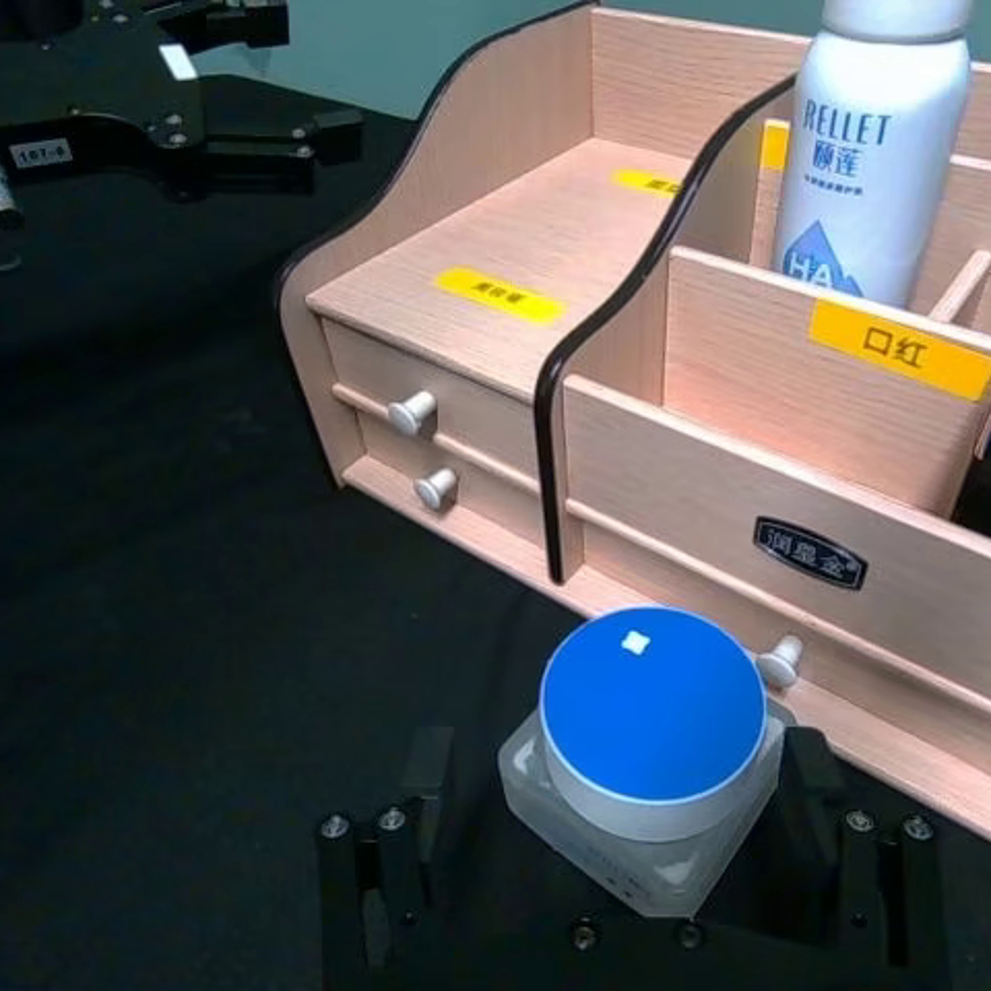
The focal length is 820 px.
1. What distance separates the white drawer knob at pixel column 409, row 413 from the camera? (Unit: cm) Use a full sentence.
Relative to the camera, the white drawer knob at pixel column 409, row 413 sits at a depth of 26.7 cm.
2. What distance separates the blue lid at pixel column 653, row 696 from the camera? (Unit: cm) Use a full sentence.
Relative to the camera, the blue lid at pixel column 653, row 696 sits at a depth of 19.2 cm.
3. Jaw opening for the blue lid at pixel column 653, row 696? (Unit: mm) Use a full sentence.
For the blue lid at pixel column 653, row 696, the width is 52 mm.
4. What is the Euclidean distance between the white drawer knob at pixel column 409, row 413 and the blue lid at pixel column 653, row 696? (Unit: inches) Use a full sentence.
The distance of the white drawer knob at pixel column 409, row 413 from the blue lid at pixel column 653, row 696 is about 5.0 in.
